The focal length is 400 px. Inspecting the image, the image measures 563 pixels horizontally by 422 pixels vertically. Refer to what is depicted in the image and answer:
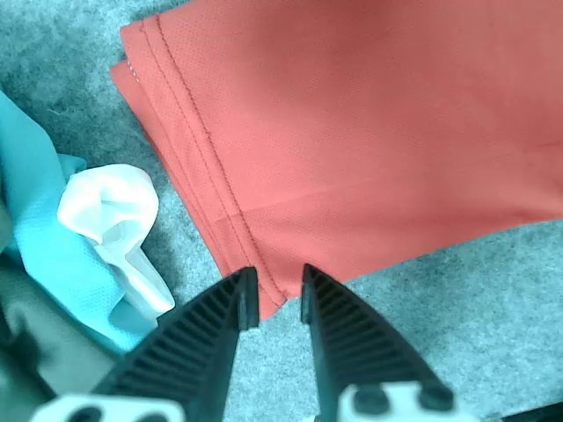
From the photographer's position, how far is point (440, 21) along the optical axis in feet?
0.59

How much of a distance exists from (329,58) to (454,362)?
0.20m

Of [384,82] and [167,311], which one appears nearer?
[384,82]

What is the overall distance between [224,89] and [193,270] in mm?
100

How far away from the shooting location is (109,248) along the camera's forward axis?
17.6 cm

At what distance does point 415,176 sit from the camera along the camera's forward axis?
8.11 inches

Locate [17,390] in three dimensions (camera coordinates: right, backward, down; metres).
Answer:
(-0.105, -0.158, 0.071)

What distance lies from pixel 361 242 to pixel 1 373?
173 millimetres

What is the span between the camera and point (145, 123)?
19.5 cm

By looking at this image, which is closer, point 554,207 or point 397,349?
point 397,349

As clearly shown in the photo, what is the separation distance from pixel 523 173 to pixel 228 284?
0.557ft

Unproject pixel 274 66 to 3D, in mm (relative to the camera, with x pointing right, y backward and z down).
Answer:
(-2, -186, -68)

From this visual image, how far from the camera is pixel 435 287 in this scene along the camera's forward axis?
23.0cm

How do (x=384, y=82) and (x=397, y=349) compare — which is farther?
(x=384, y=82)

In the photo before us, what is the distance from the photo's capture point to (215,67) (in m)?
0.19

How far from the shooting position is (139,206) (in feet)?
0.60

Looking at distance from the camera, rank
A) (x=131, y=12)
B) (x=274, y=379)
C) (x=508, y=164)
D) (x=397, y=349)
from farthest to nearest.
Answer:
(x=274, y=379) > (x=508, y=164) > (x=131, y=12) > (x=397, y=349)

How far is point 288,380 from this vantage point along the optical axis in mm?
250

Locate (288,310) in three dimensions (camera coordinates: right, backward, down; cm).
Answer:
(0.5, -23.4, 5.8)

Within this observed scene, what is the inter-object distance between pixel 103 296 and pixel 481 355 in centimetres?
22.2

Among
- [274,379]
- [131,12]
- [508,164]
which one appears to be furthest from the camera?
[274,379]

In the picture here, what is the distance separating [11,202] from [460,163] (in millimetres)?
202

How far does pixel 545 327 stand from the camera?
241 millimetres
